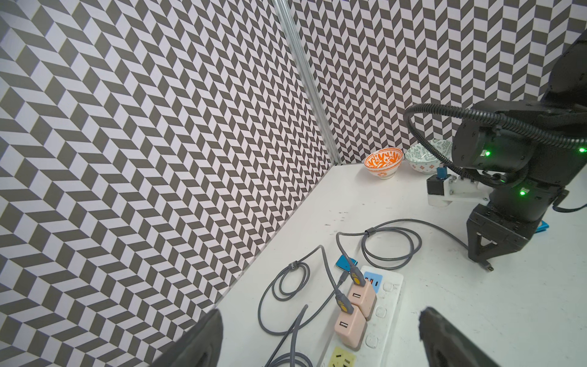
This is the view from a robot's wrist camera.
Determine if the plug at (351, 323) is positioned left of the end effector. No.
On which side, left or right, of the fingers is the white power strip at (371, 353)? Right.
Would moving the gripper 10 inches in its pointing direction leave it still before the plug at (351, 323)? No.
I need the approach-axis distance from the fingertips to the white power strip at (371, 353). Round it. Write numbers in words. Four inches.
